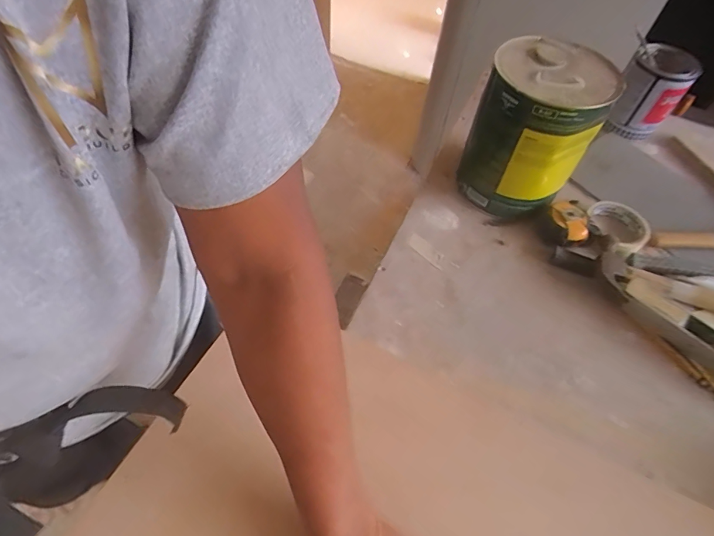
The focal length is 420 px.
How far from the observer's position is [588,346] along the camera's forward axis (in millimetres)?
542

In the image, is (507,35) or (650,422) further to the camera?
(507,35)

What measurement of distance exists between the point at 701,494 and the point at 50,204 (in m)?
0.614

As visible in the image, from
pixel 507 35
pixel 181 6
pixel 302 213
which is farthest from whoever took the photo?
pixel 507 35

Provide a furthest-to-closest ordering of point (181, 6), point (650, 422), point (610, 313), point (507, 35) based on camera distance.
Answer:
point (507, 35), point (610, 313), point (650, 422), point (181, 6)

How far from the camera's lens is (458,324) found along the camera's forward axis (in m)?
0.556

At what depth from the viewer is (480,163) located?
619mm

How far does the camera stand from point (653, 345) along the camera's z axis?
54.3cm

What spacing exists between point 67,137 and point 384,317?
1.410 ft

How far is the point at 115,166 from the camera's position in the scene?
0.685 feet

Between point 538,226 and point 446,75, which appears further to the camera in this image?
point 446,75

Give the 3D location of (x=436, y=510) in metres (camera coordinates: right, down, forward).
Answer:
(0.080, 0.245, 0.424)

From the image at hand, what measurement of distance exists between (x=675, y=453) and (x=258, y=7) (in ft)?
1.897

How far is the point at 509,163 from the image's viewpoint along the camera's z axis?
0.583 meters

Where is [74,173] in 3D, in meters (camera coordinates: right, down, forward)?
(-0.121, -0.040, 0.179)

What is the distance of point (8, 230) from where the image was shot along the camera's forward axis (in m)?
0.190

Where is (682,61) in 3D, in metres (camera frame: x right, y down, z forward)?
(0.601, -0.381, 0.774)

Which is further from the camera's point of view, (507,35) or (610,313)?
(507,35)

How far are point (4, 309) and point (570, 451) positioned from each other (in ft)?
1.686

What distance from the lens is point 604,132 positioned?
31.09 inches

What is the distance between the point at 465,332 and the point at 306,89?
40.3 cm

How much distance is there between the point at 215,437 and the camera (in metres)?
0.435

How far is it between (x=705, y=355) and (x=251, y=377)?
550mm
